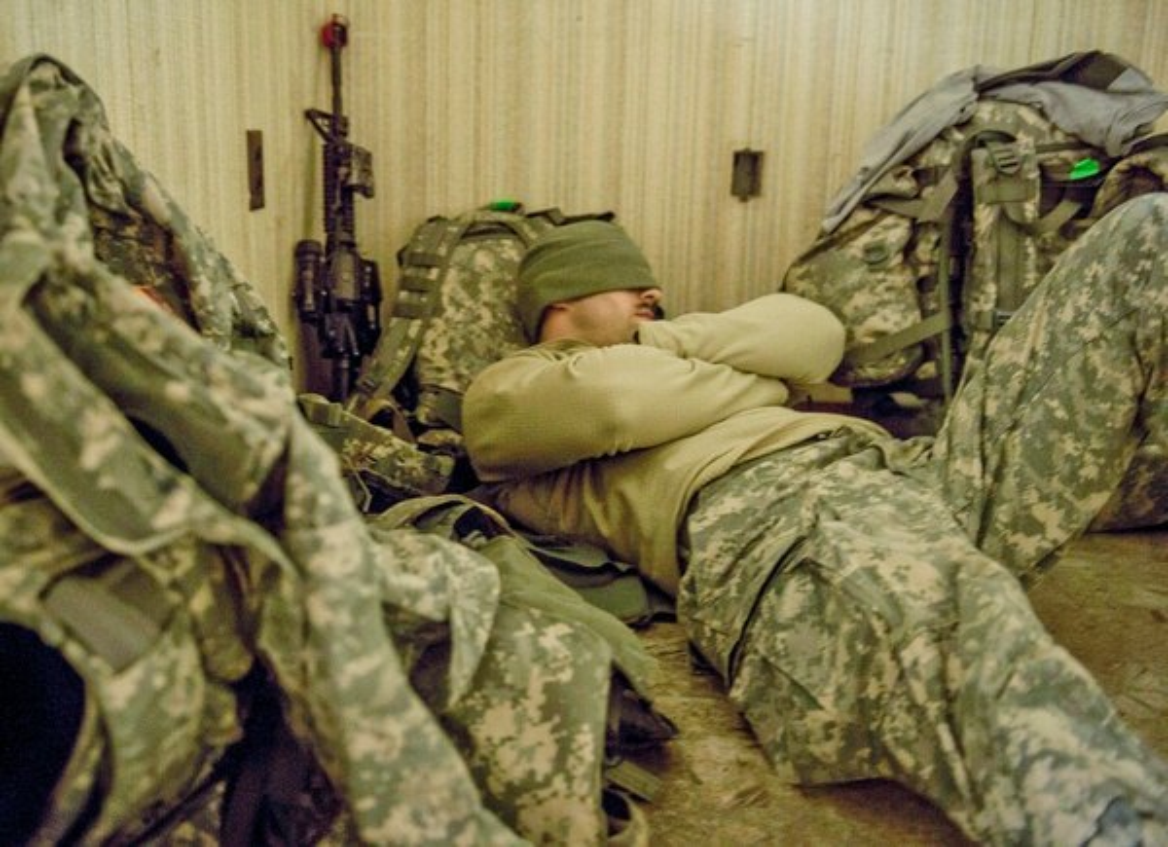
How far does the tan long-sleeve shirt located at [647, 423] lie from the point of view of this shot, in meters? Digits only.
2.470
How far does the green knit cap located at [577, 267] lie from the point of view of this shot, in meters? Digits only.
2.804
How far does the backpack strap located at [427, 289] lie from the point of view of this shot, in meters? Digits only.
2.995
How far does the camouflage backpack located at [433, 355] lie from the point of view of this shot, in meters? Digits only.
2.946
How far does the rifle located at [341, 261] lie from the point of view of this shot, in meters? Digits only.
2.920
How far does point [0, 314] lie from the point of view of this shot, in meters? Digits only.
1.688
